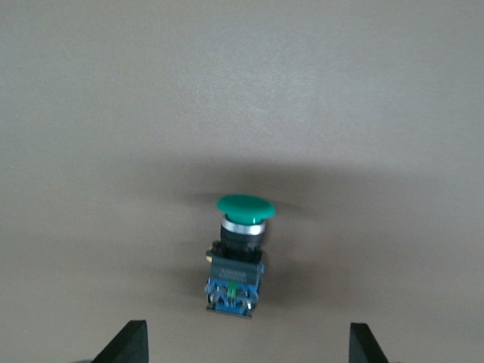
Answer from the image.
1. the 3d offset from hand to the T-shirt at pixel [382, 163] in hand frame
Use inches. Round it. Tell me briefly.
This photo doesn't show any T-shirt.
2. Going 5 inches along the direction the fingers point: short of the button at pixel [239, 259] still?
No
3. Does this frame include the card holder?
No
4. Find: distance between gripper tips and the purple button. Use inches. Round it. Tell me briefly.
I can't find the purple button in this picture.
